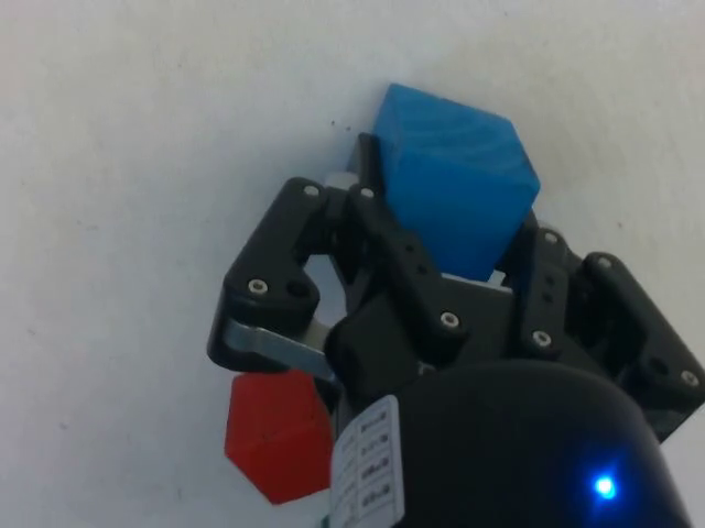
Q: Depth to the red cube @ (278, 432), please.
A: 30.5 cm
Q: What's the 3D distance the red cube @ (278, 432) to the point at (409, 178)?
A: 15.6 cm
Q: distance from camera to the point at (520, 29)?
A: 24.4 cm
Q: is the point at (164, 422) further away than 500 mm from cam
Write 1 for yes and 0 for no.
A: 0
